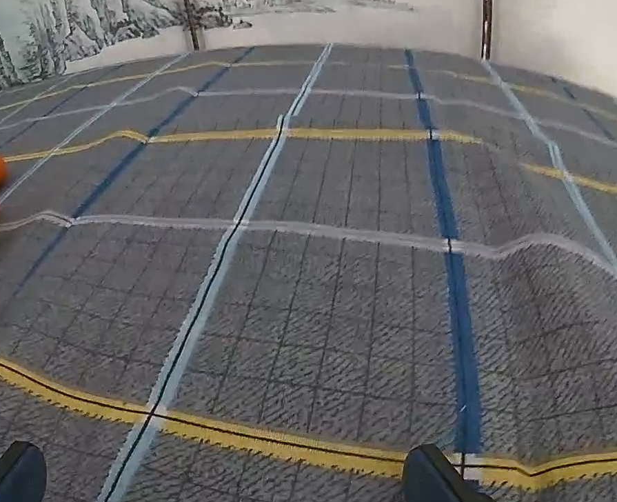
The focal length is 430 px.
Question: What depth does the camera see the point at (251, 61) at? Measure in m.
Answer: 0.482 meters

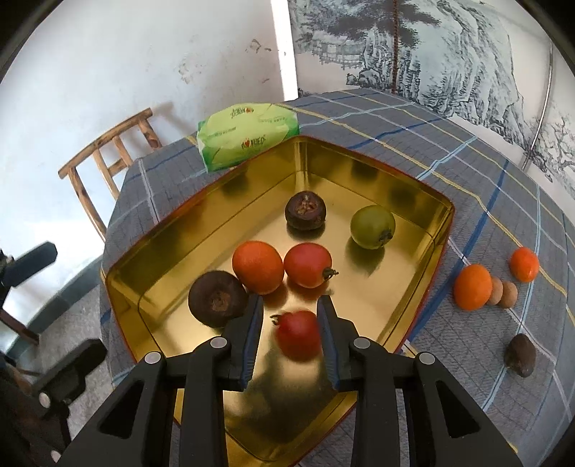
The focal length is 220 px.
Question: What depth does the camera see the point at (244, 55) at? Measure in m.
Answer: 0.700 meters

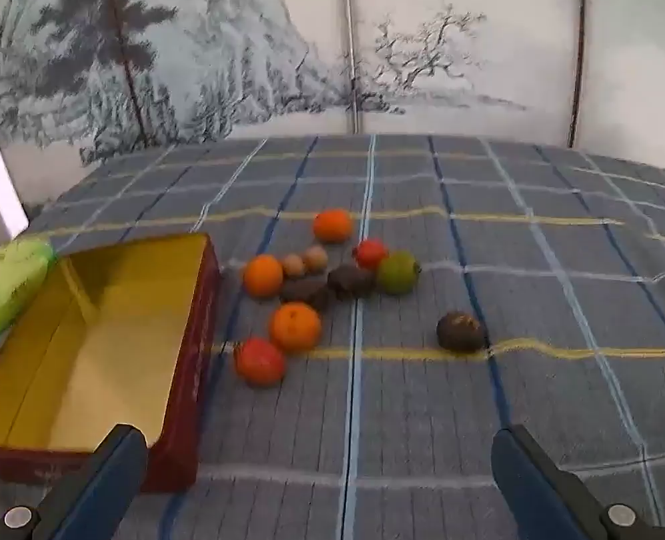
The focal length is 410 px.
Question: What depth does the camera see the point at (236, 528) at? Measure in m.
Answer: 0.212 meters

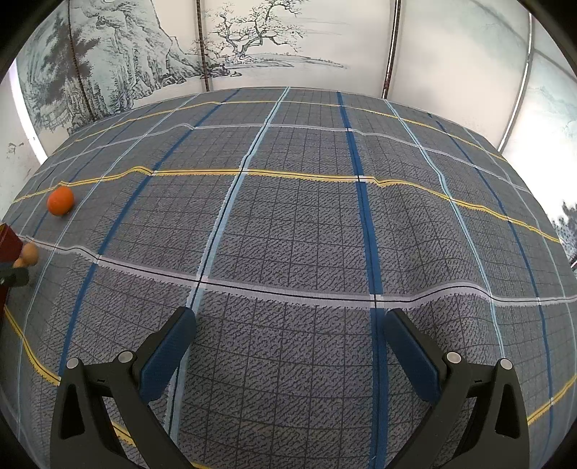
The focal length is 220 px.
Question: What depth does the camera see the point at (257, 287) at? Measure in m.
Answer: 0.124 meters

